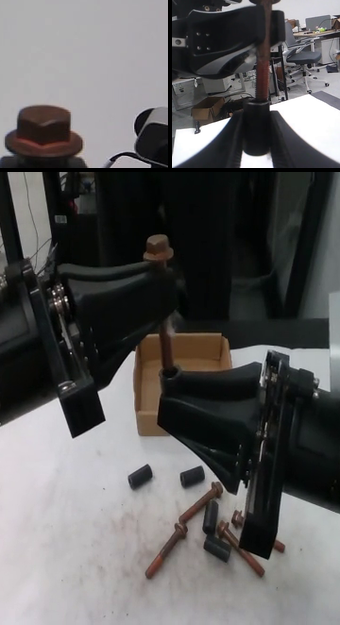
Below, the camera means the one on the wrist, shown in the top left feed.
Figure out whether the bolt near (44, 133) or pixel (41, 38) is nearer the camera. the bolt near (44, 133)
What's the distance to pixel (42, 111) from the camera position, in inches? roughly 4.3 inches
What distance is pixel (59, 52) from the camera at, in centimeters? roughly 66.3 centimeters
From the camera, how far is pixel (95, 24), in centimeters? roughly 63.4 centimeters
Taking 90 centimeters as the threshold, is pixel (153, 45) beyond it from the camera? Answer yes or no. no
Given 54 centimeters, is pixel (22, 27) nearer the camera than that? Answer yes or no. no
